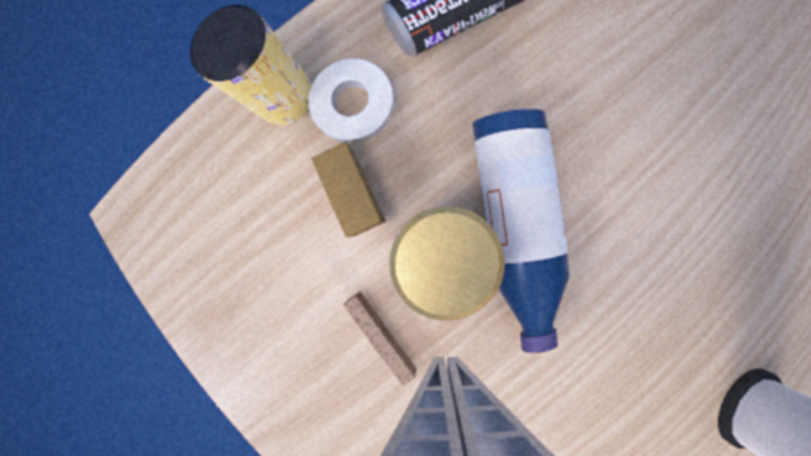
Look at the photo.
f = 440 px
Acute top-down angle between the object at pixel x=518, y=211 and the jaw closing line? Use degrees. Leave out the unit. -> 82
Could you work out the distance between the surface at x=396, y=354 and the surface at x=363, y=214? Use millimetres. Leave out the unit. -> 115
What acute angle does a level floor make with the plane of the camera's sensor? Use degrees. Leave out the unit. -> 2
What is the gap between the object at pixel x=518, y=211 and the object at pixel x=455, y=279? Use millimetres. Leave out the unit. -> 6
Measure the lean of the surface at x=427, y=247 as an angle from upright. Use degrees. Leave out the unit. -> 90
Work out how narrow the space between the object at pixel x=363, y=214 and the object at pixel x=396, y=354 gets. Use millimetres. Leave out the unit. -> 46
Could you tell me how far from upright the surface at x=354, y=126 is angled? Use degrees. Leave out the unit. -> 90
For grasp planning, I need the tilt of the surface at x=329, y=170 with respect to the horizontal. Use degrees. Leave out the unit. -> 0
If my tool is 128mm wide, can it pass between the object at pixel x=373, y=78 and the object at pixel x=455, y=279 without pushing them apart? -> No
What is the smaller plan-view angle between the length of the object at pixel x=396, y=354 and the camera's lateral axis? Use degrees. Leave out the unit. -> 55
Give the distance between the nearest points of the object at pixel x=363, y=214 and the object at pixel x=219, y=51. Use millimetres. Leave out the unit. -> 46
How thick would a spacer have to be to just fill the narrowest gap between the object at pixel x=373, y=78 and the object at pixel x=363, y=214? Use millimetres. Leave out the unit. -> 7
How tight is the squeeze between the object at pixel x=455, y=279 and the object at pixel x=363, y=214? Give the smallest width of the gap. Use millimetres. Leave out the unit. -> 17
